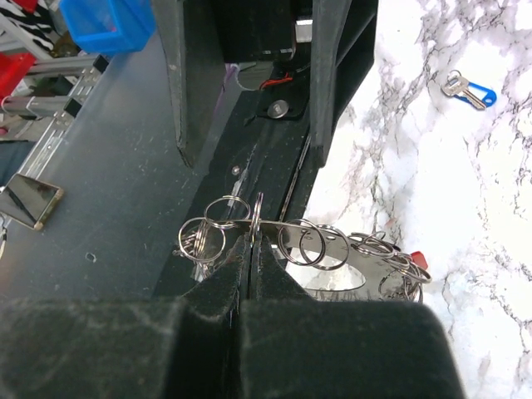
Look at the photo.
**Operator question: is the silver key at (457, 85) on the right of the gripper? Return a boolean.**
True

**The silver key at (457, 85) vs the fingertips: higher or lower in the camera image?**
Higher

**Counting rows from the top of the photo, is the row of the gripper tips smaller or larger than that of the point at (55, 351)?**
Smaller

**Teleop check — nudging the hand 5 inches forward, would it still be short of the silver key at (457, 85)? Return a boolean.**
True

